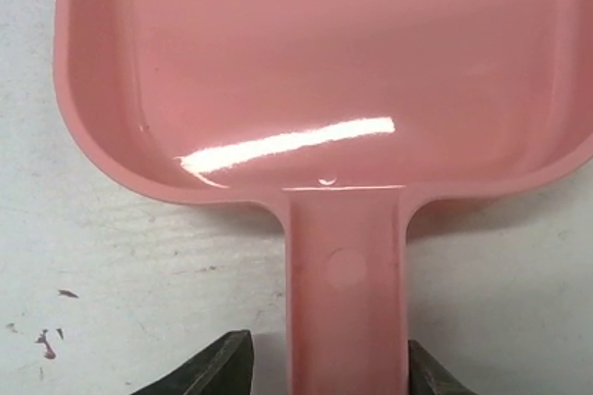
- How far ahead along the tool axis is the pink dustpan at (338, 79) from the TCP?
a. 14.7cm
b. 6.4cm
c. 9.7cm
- b
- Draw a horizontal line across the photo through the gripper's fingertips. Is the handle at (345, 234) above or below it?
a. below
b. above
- b
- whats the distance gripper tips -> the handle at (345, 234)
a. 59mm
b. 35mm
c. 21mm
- b
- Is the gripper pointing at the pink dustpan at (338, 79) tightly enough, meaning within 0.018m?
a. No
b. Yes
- a
